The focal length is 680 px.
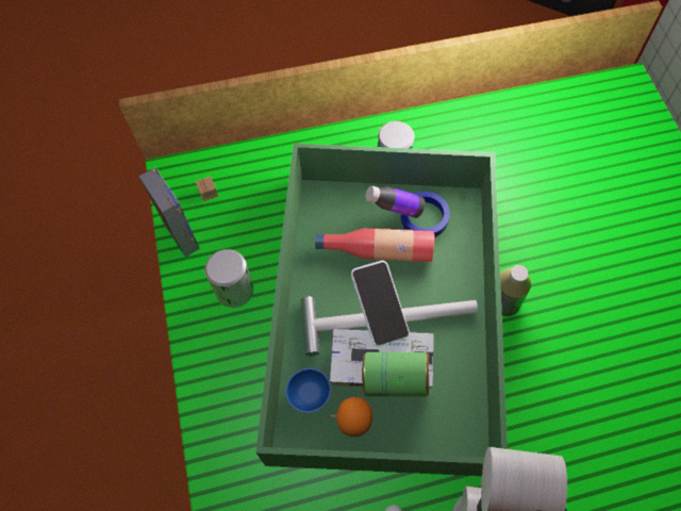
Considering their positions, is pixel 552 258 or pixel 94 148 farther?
pixel 94 148

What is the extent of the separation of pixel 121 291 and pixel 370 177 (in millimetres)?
1169

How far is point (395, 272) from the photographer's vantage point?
135.5cm

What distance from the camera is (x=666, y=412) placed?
3.982ft

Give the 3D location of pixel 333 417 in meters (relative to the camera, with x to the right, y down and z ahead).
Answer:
(-0.012, 0.291, 1.228)

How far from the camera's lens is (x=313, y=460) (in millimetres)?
1122

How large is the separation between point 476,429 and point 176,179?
2.624 feet

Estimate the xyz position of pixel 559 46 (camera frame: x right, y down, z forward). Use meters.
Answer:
(0.500, -0.478, 1.535)

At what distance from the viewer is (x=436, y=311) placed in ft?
4.224

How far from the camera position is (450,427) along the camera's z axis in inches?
47.74

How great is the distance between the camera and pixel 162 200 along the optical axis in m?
1.236

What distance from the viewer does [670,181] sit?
143.6 centimetres

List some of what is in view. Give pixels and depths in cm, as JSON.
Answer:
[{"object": "bottle", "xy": [381, 244], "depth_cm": 131.9}, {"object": "can", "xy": [229, 278], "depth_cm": 124.1}]

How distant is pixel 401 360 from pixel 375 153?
1.443ft

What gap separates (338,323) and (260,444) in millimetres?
284

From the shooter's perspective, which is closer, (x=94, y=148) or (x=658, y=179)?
(x=658, y=179)

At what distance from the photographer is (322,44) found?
2.726 m
